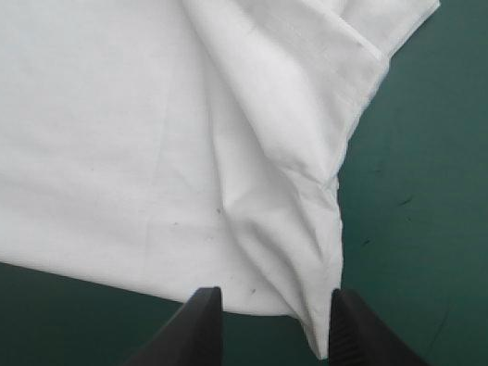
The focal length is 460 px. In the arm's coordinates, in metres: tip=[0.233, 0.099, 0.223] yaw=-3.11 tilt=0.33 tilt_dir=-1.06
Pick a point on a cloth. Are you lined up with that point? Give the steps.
Cloth: at (161, 139)
Spot straight below the gripper: (307, 247)
Offset right in the picture ~ -0.089 m
Offset up in the picture ~ 0.057 m
Picture right, in the arm's axes = (cos(yaw), sin(yaw)) = (cos(-3.11), sin(-3.11)) = (-1.000, -0.032)
Picture up, in the arm's axes = (-sin(yaw), cos(yaw)) = (0.032, -1.000)
Move = offset right * picture right + offset up * picture up = -0.089 * (-1.000, -0.032) + 0.057 * (0.032, -1.000) = (0.091, -0.054) m
Target = tip + move = (0.233, 0.099) + (0.091, -0.054) = (0.324, 0.045) m
Length of the move = sqrt(0.091**2 + (-0.054)**2) = 0.106 m
Lined up (within 0.02 m)? 0.106 >= 0.02, so no
